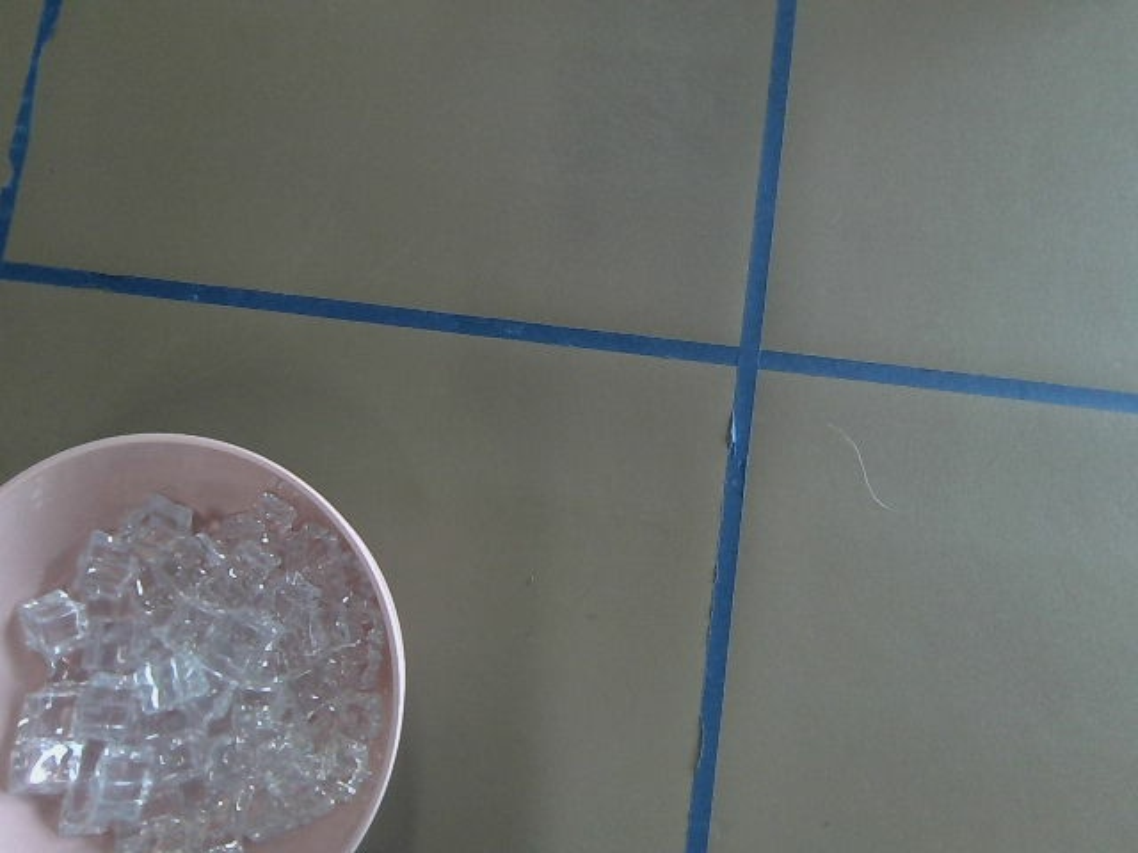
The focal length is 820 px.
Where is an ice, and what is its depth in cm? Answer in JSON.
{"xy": [54, 621], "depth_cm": 37.1}
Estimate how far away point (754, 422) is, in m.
0.417
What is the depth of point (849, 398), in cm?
41.7
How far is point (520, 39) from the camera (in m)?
0.446
